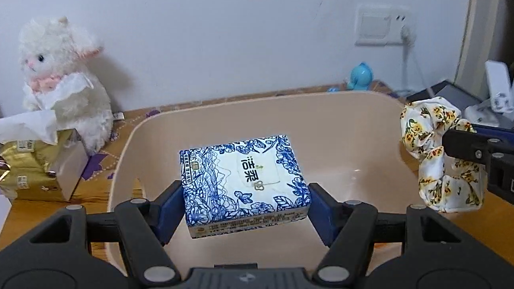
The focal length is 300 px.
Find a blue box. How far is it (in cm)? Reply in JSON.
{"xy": [243, 184], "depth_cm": 14.1}
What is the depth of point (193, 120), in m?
0.32
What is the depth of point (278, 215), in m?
0.14
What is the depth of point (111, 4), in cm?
45.1
